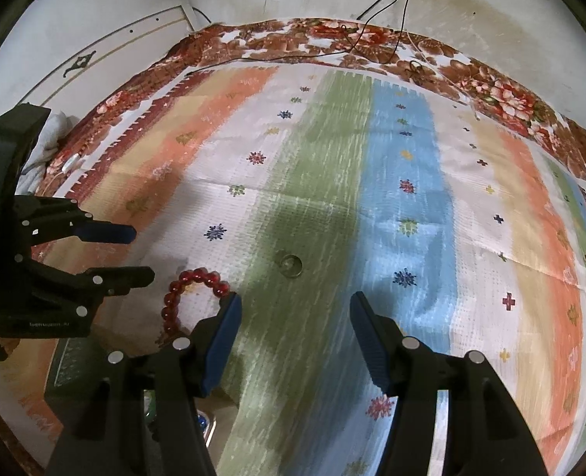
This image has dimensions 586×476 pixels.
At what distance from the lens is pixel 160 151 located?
31.2cm

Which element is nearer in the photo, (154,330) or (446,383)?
(446,383)

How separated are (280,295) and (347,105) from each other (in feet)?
1.11

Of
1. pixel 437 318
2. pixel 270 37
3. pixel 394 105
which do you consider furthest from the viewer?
pixel 270 37

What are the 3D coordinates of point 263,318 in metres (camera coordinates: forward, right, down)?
(0.188, -0.025, 0.067)

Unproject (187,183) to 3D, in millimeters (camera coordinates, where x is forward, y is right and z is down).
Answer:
(270, -132, -68)

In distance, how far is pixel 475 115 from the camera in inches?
14.86

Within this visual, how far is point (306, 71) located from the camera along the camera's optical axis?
44.2cm

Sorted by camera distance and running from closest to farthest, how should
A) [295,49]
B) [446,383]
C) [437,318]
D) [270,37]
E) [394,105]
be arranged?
[446,383] < [437,318] < [394,105] < [295,49] < [270,37]

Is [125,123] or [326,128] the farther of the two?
[125,123]

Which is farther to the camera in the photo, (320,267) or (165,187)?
(165,187)

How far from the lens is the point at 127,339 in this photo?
171 mm

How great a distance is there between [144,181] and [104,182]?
10.0 cm

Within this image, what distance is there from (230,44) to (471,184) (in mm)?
802

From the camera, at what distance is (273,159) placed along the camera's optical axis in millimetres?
285

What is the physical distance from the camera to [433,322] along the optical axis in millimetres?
170

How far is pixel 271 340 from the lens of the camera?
0.585 ft

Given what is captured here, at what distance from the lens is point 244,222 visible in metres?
0.24

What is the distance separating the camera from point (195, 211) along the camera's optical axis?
247 mm

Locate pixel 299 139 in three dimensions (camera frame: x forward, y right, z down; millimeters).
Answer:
(305, 8, -134)

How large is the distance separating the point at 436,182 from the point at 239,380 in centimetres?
30.6

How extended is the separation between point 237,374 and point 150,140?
0.39 metres

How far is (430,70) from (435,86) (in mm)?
110
